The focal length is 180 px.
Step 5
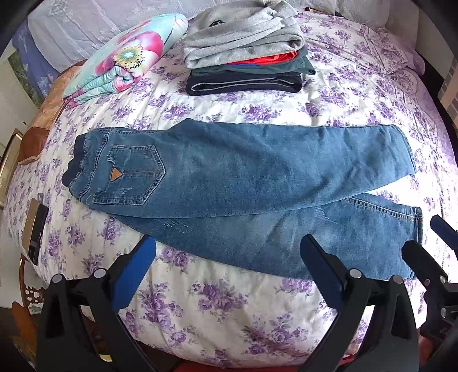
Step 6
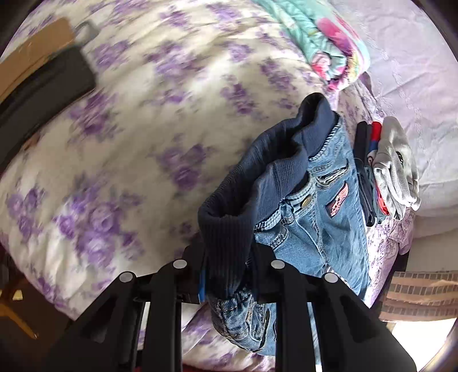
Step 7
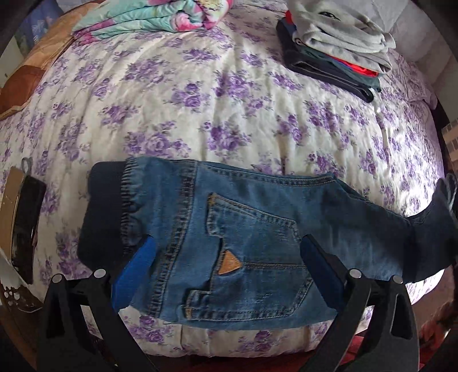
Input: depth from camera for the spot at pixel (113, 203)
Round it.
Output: About 5 inches
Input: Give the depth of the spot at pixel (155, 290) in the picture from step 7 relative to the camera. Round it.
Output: About 5 inches
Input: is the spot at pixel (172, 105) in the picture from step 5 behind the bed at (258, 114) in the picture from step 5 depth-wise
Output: Yes
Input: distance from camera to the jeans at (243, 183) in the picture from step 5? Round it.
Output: About 9 inches
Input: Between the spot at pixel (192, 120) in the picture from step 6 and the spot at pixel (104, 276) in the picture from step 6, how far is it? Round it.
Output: About 6 inches
